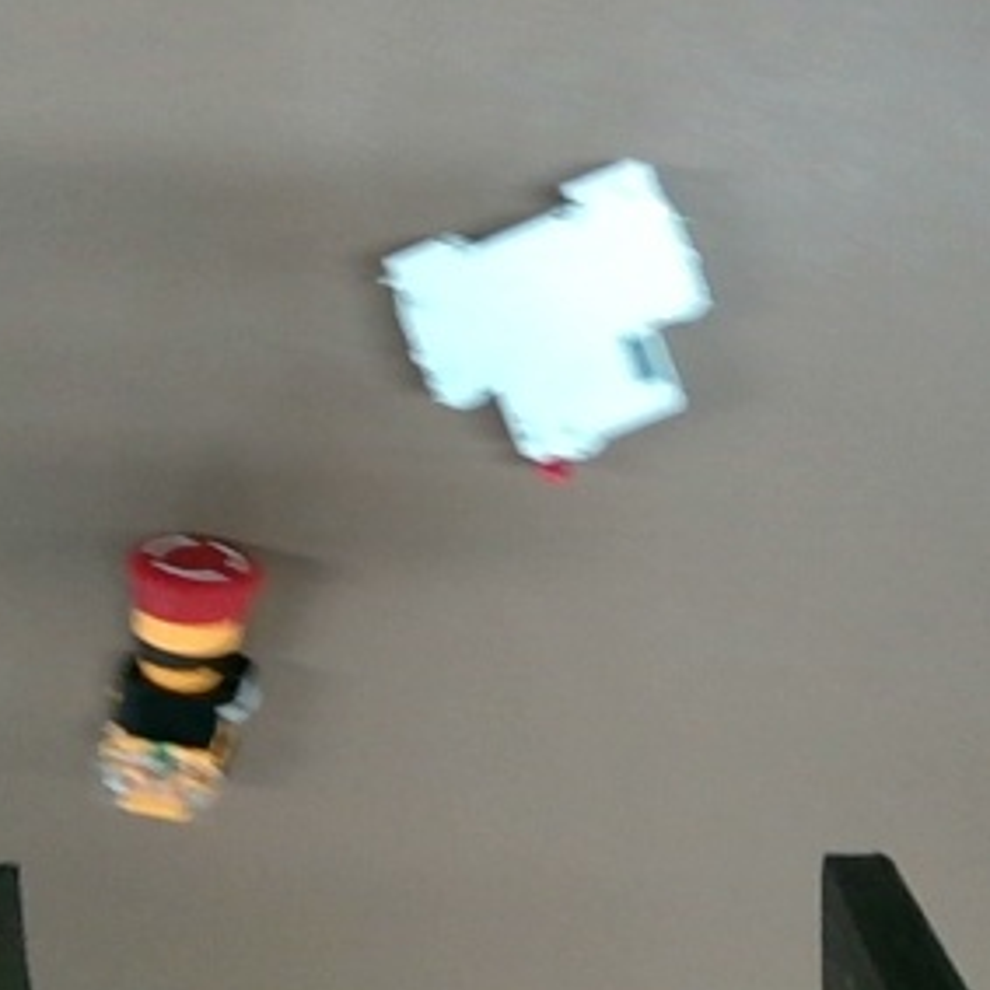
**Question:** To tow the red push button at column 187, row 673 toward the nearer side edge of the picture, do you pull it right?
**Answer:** No

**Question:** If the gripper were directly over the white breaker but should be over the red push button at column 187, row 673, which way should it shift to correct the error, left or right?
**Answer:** Left

